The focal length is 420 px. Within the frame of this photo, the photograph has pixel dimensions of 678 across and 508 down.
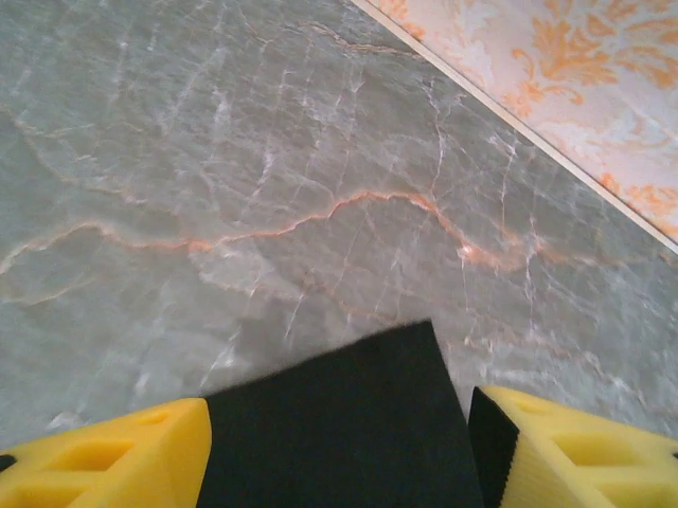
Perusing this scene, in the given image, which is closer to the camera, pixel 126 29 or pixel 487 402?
pixel 487 402

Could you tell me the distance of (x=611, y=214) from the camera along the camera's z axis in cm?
16.2

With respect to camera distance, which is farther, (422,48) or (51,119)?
(422,48)

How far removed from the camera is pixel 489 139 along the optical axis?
0.530ft

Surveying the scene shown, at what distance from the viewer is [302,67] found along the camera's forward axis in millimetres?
158

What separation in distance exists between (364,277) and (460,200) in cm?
4.7

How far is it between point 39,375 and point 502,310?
15.4cm

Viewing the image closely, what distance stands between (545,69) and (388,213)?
8.1cm

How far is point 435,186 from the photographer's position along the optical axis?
0.155 m

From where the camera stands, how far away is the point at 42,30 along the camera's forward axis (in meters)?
0.149

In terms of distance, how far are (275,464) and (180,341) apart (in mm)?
49

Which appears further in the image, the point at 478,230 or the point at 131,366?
the point at 478,230

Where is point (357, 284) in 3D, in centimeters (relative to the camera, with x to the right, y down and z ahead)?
(0.8, 1.0, 14.5)

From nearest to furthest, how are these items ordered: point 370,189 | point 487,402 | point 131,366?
point 487,402
point 131,366
point 370,189

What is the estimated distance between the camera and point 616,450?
65 millimetres

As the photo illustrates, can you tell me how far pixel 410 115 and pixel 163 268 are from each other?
10.6cm

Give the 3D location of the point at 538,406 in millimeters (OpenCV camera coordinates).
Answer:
(38, 28, 77)

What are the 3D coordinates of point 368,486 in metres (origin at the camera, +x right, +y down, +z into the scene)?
(0.011, 0.074, 0.132)

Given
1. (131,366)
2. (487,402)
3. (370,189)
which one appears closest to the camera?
(487,402)

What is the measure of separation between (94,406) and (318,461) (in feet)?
0.235

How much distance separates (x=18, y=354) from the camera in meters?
0.128

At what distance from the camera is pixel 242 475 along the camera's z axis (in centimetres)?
12.8

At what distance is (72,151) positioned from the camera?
0.466 ft
